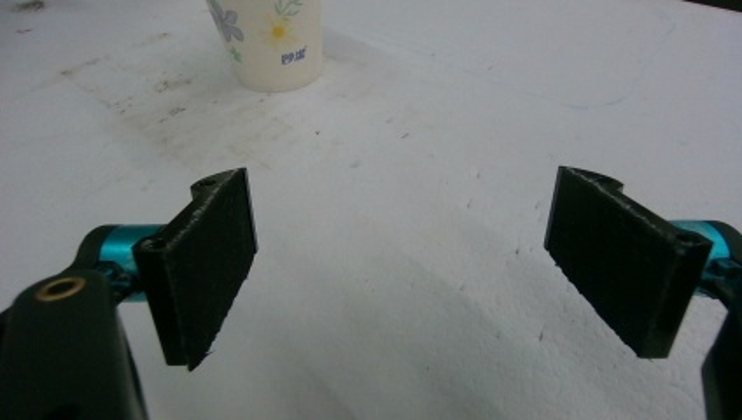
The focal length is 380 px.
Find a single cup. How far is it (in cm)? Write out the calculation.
Location: (266, 41)
Edge pixels: (226, 46), (321, 46)
Size in pixels = 321 − 226 = 95 px
True size ≈ 5.0 cm
Depth = focal length × true size / size in pixels = 380 × 5.0 / 95 = 20.0 cm
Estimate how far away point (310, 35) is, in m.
0.203
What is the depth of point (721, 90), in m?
0.200
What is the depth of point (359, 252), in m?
0.141
